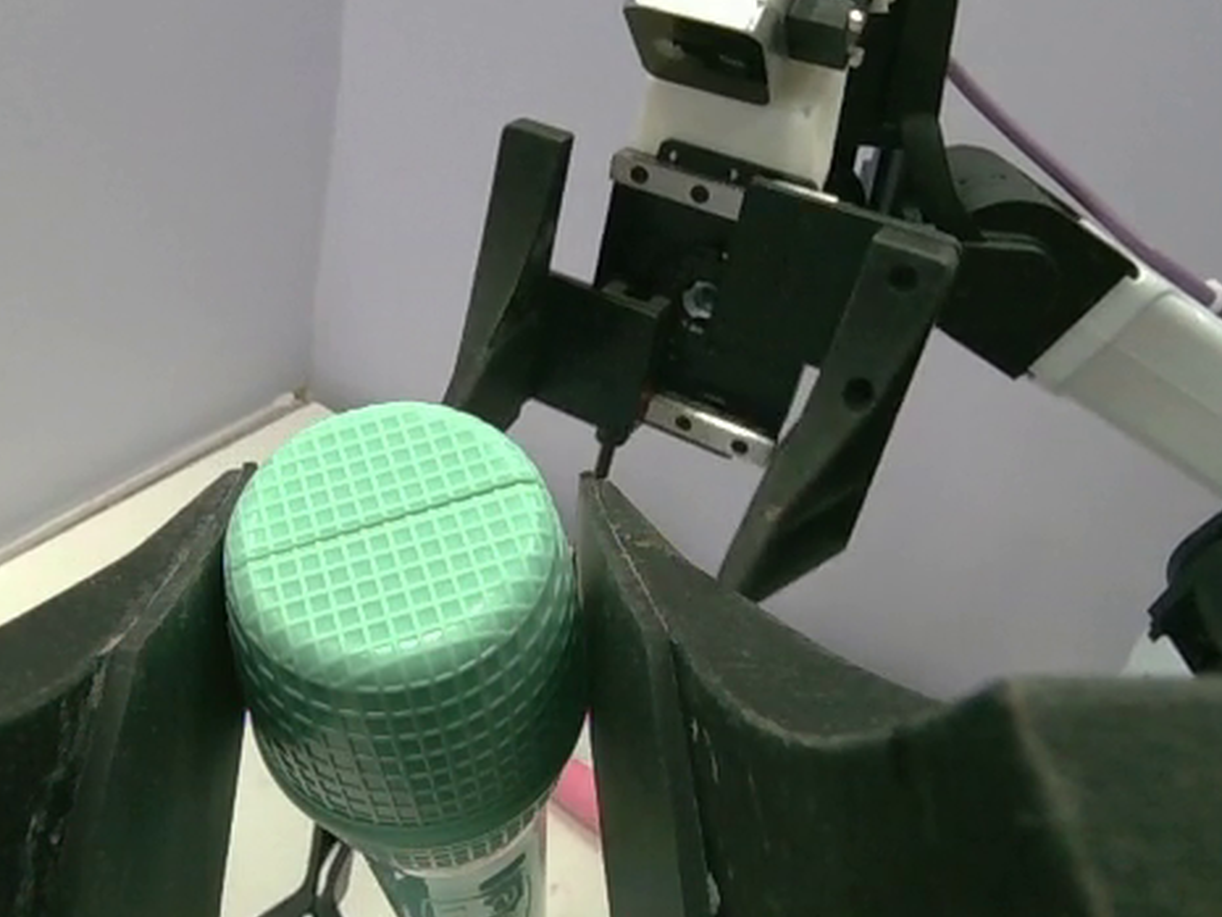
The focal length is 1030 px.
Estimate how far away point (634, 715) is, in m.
0.098
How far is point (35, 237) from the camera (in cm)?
80.4
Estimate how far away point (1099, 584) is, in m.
0.789
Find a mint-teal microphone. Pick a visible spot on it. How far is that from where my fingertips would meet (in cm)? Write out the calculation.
Where the fingertips would meet: pixel (425, 502), depth ≈ 14.9 cm
Mint-teal microphone: pixel (395, 558), depth ≈ 10.9 cm
Forward = object depth − fingertip depth = 10.9 − 14.9 = -4.0 cm
Right of the fingertips ≈ -0.1 cm
Down from the fingertips ≈ 0.1 cm
Straight-line distance = √(forward² + right² + down²) = √((-4.0)² + (-0.1)² + 0.1²) = 4.0 cm
